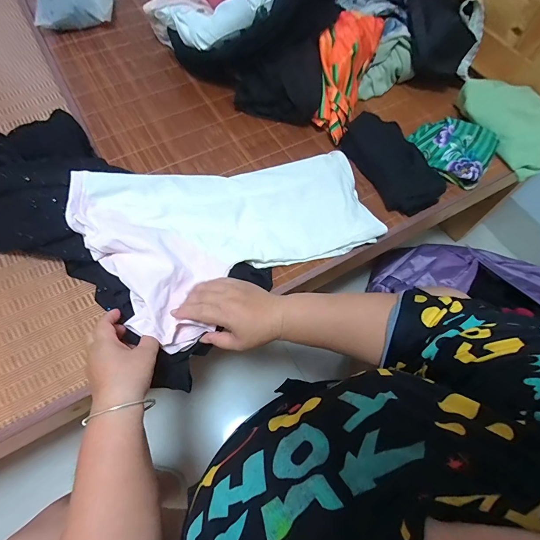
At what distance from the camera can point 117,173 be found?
0.50 meters

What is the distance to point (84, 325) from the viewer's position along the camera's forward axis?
1.521ft

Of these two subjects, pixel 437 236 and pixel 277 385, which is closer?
pixel 277 385

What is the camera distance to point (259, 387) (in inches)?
32.71

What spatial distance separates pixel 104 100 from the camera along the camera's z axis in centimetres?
70.4

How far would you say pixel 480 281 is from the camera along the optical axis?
2.591ft

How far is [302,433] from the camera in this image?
0.840 feet

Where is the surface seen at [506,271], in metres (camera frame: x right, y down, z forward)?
(0.566, 0.006, 0.765)

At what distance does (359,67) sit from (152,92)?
441mm

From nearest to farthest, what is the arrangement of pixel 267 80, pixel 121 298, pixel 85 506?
pixel 85 506
pixel 121 298
pixel 267 80

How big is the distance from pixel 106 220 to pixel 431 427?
1.521 ft

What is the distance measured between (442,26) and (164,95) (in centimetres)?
58.5

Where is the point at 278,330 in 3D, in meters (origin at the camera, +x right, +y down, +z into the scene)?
(0.011, 0.076, 0.392)

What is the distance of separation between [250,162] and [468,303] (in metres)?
0.45

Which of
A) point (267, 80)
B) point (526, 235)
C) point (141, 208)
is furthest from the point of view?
point (526, 235)

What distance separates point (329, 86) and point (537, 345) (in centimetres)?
57.1

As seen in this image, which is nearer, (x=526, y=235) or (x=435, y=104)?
(x=435, y=104)

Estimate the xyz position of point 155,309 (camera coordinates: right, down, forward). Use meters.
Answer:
(-0.146, 0.051, 0.404)

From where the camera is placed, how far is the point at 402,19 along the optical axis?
0.69m

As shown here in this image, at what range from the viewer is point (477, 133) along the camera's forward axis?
2.050 ft

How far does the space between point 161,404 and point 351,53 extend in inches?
34.36

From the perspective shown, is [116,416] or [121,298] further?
[121,298]

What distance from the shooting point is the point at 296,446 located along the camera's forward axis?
0.24m
